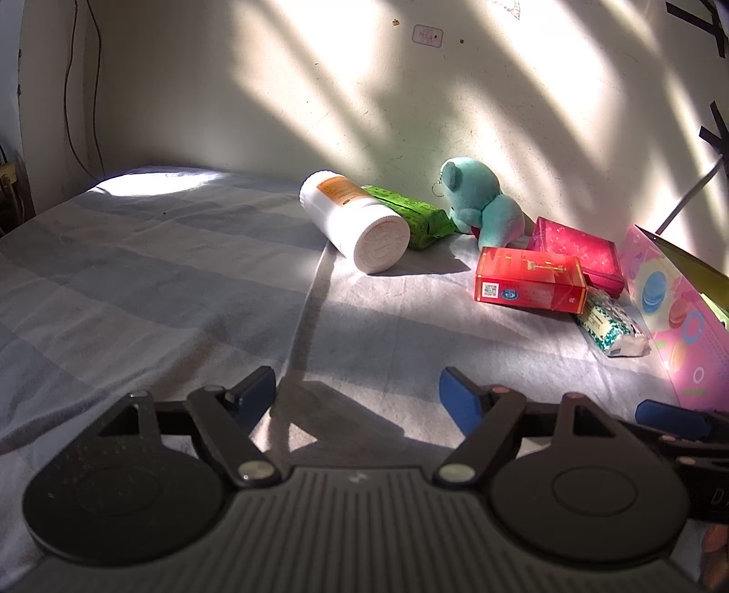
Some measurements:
Range to the spot at (189, 177)? I need it in cm. Spell it out.
forty-one centimetres

Which of these two is further from the camera: the cream plaster wall at (318, 91), the pale striped bedsheet at (136, 273)?
the cream plaster wall

The spot at (207, 211) is how far from the camera? I need it in cm. Spell it out.
thirty-two centimetres

What distance is the spot at (128, 56) from the camera at? I need it in cm. Spell it out.
thirty-five centimetres

I'd like to know the distance between the pale striped bedsheet at (136, 273) and the cream plaster wall at (318, 91). I need it in cm. Spell it out.
thirty centimetres

